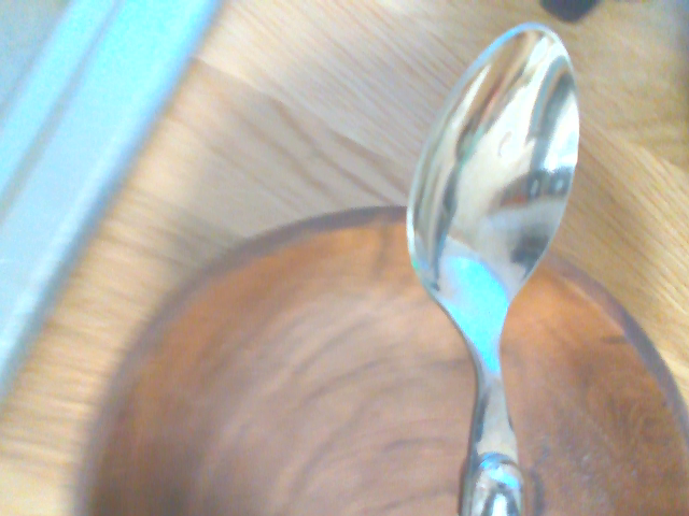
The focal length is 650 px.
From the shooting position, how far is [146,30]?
0.730ft

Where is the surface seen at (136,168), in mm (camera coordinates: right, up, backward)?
(-71, 28, -222)

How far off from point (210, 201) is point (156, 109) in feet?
0.12

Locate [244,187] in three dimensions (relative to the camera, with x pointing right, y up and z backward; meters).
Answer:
(-0.035, 0.023, -0.227)

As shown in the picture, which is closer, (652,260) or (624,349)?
(624,349)

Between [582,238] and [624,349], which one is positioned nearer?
[624,349]

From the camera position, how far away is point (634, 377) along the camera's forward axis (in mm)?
197

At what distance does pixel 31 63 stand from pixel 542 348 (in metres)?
0.19

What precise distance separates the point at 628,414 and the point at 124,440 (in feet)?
0.49

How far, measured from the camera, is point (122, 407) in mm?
165

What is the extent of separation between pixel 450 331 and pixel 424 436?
36 mm

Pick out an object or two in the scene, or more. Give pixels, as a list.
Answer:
- spoon (496,162)

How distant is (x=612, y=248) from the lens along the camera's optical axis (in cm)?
24.4

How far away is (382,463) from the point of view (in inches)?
8.53

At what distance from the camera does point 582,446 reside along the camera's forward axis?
0.708 ft

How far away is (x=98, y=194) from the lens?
216mm

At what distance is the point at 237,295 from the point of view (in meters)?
0.18
